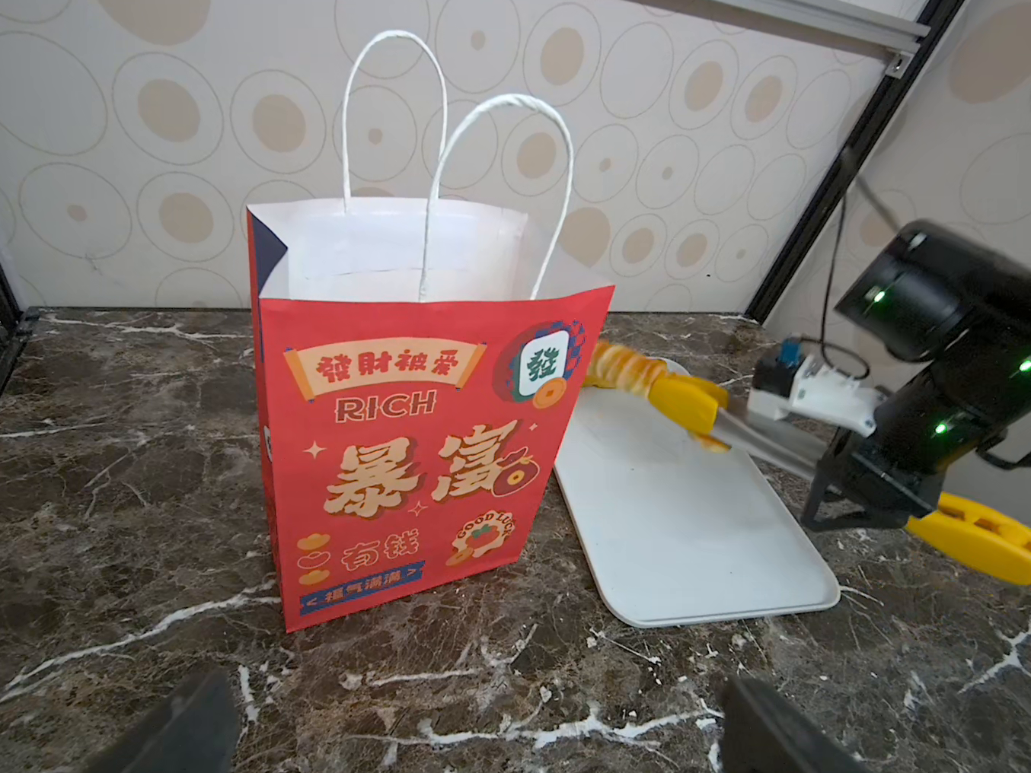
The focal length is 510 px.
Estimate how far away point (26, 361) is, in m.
0.54
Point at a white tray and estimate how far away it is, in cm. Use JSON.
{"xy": [697, 549], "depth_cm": 53.1}
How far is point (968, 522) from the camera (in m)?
0.39
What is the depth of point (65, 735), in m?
0.32
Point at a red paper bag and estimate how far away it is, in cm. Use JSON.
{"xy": [428, 324], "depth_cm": 26.7}
